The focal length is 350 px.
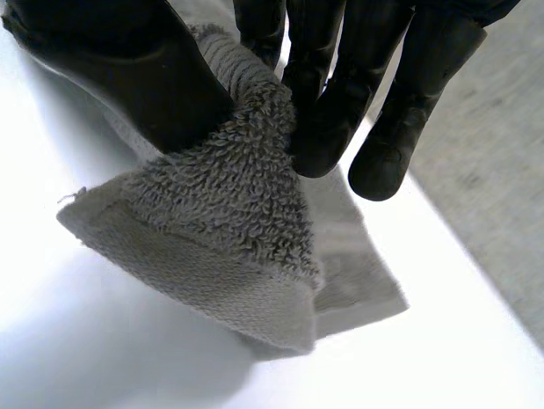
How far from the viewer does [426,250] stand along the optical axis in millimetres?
481

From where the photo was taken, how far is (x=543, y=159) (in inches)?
19.26

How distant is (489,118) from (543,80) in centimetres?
7.6

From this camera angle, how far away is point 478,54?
524 mm

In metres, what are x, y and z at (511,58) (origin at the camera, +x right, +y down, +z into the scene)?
(0.346, -0.210, 0.498)

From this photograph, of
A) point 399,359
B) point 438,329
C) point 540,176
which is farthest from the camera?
point 540,176

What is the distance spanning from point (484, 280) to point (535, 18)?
38.0 cm

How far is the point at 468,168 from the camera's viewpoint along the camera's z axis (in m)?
0.55

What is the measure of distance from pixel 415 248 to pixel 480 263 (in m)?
0.18

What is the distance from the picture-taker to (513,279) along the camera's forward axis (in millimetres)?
532

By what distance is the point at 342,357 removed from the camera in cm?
26.4

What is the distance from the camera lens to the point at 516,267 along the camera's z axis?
20.77 inches

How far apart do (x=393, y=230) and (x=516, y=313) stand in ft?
0.88

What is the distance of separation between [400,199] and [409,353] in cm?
27.2

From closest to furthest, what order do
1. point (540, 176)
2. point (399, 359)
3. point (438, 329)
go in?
1. point (399, 359)
2. point (438, 329)
3. point (540, 176)

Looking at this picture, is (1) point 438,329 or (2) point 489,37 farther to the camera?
(2) point 489,37

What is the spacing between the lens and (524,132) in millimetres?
499

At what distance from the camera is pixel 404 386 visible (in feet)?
0.94

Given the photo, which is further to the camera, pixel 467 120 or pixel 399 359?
pixel 467 120

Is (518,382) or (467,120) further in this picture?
(467,120)

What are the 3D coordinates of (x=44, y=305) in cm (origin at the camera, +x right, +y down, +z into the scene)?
(-11.4, 5.0, 17.0)

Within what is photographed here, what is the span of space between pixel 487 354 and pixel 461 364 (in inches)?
2.92

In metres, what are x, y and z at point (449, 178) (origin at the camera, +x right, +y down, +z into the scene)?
(0.293, -0.044, 0.574)
